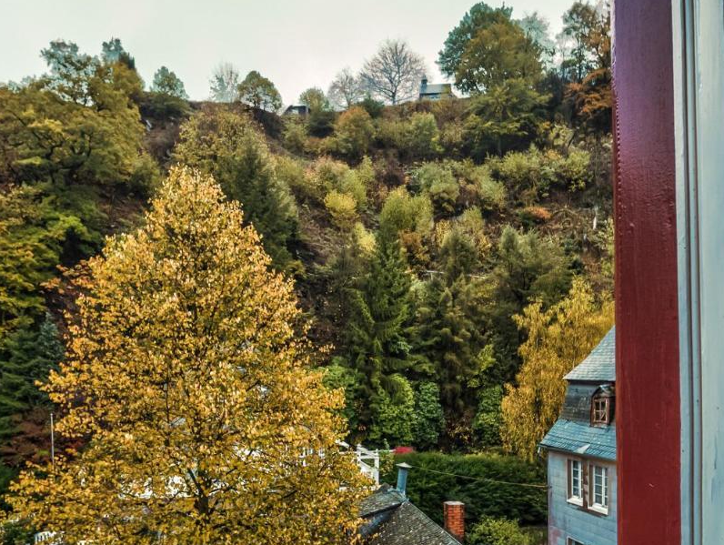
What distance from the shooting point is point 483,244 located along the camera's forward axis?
1855 centimetres

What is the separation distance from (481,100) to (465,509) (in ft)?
56.2

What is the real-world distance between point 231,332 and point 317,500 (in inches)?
71.0

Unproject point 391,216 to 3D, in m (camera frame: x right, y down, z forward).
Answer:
(0.99, -1.92, 20.82)

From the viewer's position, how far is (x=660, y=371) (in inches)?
36.4

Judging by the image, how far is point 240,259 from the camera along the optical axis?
19.8ft

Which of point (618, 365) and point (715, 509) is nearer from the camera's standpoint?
point (715, 509)

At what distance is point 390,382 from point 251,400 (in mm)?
10032

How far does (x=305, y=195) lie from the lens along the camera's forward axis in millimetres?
22393

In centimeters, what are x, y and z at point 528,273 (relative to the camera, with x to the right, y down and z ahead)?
(447, 2, 1649)

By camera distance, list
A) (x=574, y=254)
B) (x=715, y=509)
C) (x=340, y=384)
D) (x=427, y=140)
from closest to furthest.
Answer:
(x=715, y=509) < (x=340, y=384) < (x=574, y=254) < (x=427, y=140)

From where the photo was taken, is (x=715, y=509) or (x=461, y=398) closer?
(x=715, y=509)

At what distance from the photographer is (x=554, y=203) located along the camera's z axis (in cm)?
2188

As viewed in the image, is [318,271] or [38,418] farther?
[318,271]

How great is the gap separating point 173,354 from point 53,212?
42.5ft

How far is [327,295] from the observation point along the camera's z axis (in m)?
17.7

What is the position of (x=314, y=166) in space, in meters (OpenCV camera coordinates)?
(-1.95, -4.26, 24.59)

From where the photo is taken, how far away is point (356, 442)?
14.9m

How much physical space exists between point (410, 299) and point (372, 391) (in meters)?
2.81

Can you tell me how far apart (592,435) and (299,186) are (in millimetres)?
15501

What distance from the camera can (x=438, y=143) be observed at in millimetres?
25111

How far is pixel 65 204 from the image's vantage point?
56.4 ft

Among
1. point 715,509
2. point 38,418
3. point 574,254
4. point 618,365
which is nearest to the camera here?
point 715,509
